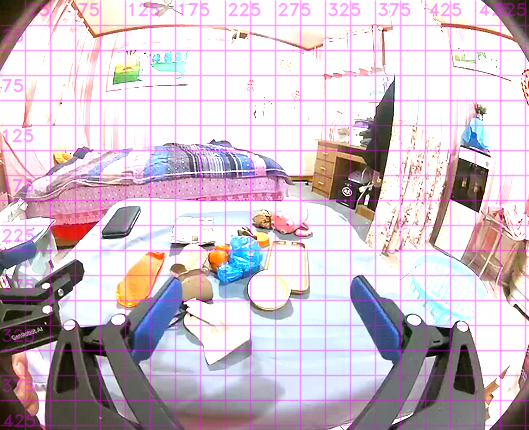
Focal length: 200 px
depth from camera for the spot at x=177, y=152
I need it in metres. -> Around 1.72 metres.
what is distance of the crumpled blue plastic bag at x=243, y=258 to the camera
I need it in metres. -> Around 0.32 metres.
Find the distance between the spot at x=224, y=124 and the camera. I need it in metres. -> Around 2.82 metres.
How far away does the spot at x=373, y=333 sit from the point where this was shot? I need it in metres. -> Around 0.07 metres.
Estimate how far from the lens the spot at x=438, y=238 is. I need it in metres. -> Around 1.43 metres.
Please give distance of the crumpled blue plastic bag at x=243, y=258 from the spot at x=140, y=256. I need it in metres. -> Around 0.22 metres.
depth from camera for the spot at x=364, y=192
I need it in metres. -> Around 2.10 metres.
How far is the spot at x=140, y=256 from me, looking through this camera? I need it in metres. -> Around 0.35 metres.
